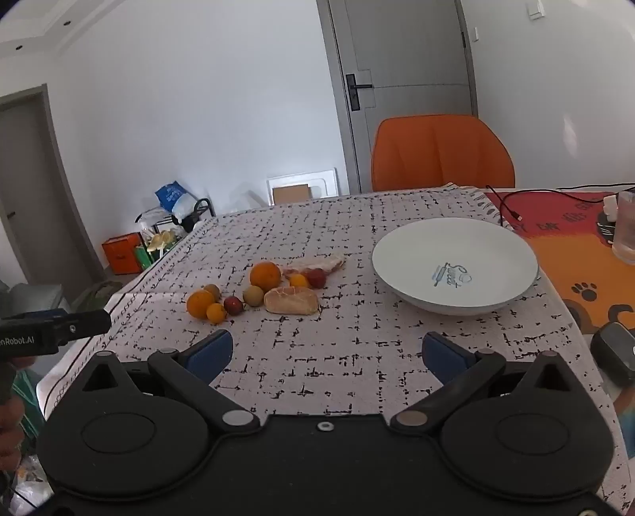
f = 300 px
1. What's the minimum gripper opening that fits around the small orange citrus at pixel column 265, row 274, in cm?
4 cm
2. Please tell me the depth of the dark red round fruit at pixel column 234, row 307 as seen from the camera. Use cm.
35 cm
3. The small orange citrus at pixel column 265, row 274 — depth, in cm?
38 cm
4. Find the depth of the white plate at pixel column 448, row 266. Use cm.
36 cm
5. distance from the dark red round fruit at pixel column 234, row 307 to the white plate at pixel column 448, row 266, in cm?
28 cm
